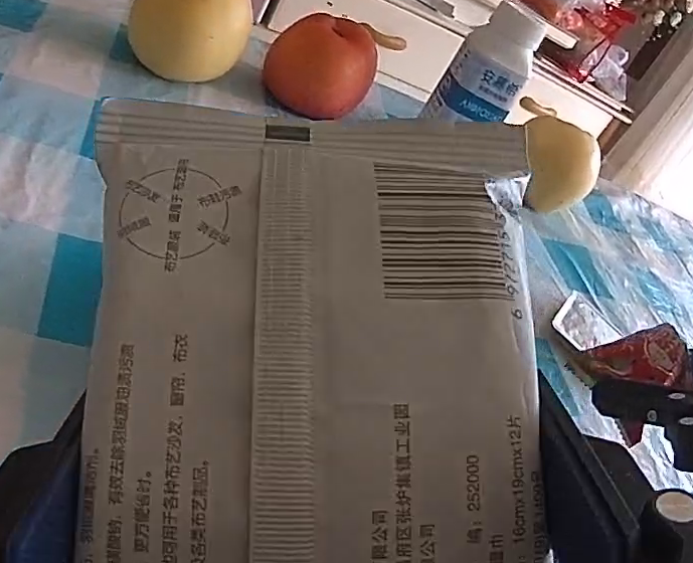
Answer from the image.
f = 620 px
Q1. Depth to pixel (x=25, y=111), please. [mm]
A1. Estimated at 280 mm.

Q2. What depth would a depth sensor at the camera report for the grey packet located at (x=317, y=442) in mm?
A2. About 96 mm from the camera.

Q3. Quick one: depth of pixel (x=243, y=156) in mm?
A3. Estimated at 118 mm.

